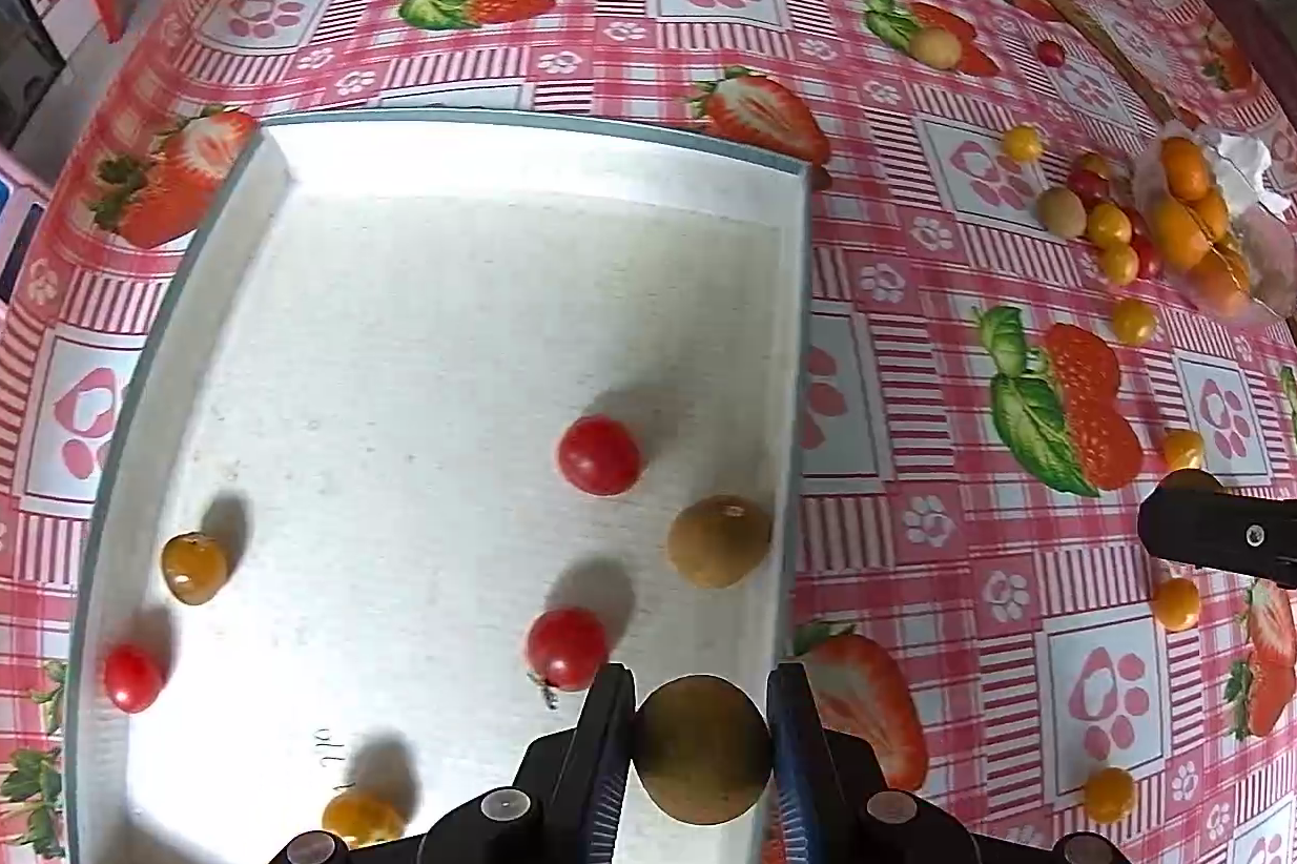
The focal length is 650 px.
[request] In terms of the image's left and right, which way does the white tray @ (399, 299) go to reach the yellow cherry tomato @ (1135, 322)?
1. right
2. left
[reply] 1. right
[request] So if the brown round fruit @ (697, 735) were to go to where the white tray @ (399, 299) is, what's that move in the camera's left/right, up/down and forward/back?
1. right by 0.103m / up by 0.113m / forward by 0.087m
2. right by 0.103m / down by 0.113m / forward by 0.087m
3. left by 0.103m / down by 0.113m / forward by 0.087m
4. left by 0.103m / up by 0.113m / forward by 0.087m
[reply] 4. left by 0.103m / up by 0.113m / forward by 0.087m
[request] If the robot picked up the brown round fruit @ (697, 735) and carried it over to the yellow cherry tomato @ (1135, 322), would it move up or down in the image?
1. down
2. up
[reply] 2. up
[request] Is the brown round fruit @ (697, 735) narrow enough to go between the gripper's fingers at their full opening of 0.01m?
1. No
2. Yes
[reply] 1. No
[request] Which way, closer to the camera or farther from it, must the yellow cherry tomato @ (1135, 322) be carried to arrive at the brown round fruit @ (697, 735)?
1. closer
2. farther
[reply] 1. closer
